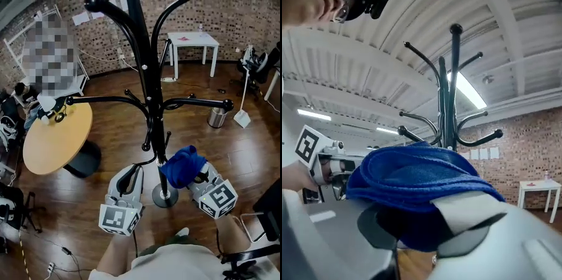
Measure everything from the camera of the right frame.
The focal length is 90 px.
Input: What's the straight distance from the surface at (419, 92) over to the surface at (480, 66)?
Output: 136.8 centimeters
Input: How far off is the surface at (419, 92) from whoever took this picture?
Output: 204.0 centimeters
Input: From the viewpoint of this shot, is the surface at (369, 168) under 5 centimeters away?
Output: no
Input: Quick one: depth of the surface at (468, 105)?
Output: 234.0 centimeters
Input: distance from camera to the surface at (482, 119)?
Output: 214.7 centimeters
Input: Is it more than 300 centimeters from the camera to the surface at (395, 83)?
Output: no
